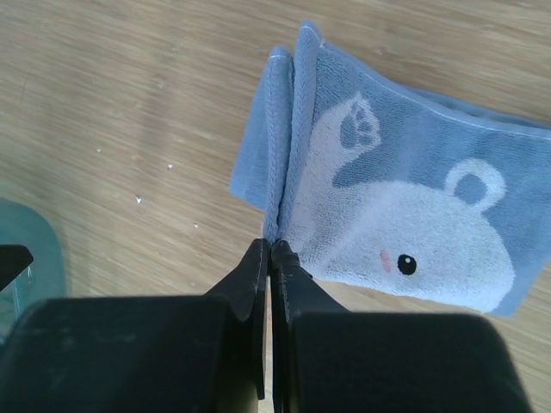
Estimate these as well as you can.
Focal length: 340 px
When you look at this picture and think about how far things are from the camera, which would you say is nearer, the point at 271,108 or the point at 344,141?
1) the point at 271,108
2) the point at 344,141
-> 1)
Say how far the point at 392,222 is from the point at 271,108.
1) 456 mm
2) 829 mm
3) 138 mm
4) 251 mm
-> 3)
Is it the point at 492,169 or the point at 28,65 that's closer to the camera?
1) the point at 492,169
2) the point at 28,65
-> 1)
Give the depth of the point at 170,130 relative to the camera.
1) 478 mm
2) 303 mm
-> 2)
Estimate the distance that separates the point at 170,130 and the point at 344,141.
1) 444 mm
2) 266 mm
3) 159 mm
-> 3)
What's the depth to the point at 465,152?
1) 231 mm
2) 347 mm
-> 1)
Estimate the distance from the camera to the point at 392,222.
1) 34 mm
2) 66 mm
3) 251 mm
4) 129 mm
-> 3)
